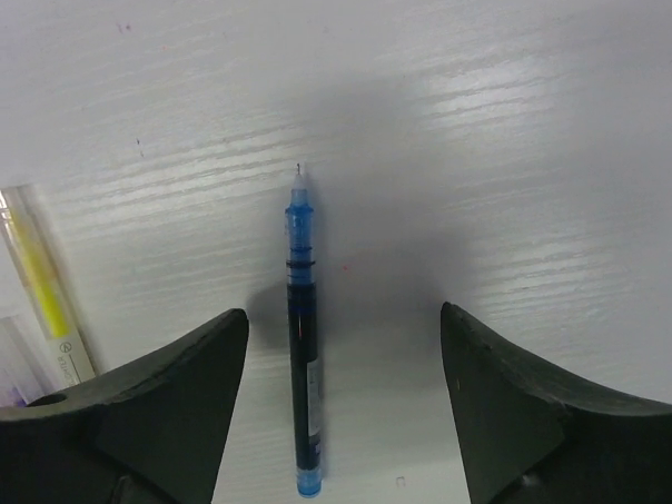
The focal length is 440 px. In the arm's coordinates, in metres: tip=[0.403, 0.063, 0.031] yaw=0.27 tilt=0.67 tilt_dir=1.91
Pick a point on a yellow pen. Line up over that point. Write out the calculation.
Yellow pen: at (39, 279)
Spot straight below the gripper: (343, 312)
Offset right in the picture ~ -0.107 m
Offset up in the picture ~ 0.012 m
Picture right, in the arm's axes = (cos(yaw), sin(yaw)) = (cos(0.27), sin(0.27)) = (0.964, 0.267)
Picture up, in the arm's axes = (-sin(yaw), cos(yaw)) = (-0.267, 0.964)
Move = offset right * picture right + offset up * picture up = -0.107 * (0.964, 0.267) + 0.012 * (-0.267, 0.964) = (-0.106, -0.017) m
Goal = tip + move = (0.403, 0.063) + (-0.106, -0.017) = (0.297, 0.046) m
Distance to move = sqrt((-0.106)**2 + (-0.017)**2) = 0.107 m
Lined up before moving (within 0.02 m)? 0.107 >= 0.02, so no
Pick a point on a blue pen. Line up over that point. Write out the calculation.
Blue pen: at (300, 357)
Spot straight below the gripper: (343, 312)
Offset right in the picture ~ -0.015 m
Offset up in the picture ~ -0.016 m
Picture right, in the arm's axes = (cos(yaw), sin(yaw)) = (cos(0.27), sin(0.27)) = (0.964, 0.267)
Picture up, in the arm's axes = (-sin(yaw), cos(yaw)) = (-0.267, 0.964)
Move = offset right * picture right + offset up * picture up = -0.015 * (0.964, 0.267) + (-0.016) * (-0.267, 0.964) = (-0.010, -0.019) m
Goal = tip + move = (0.403, 0.063) + (-0.010, -0.019) = (0.393, 0.044) m
Distance to move = sqrt((-0.010)**2 + (-0.019)**2) = 0.021 m
Lined up before moving (within 0.02 m)? 0.021 >= 0.02, so no
